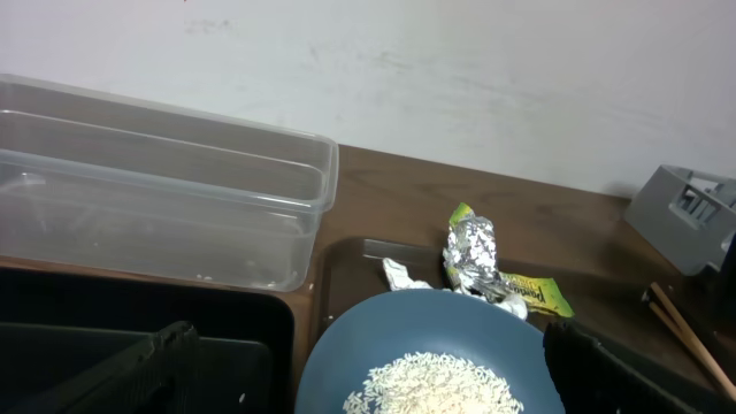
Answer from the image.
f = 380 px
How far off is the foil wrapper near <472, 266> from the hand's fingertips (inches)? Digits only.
11.2
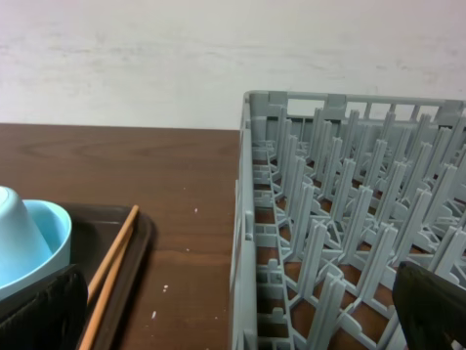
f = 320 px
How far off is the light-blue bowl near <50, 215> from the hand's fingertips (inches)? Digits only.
11.1
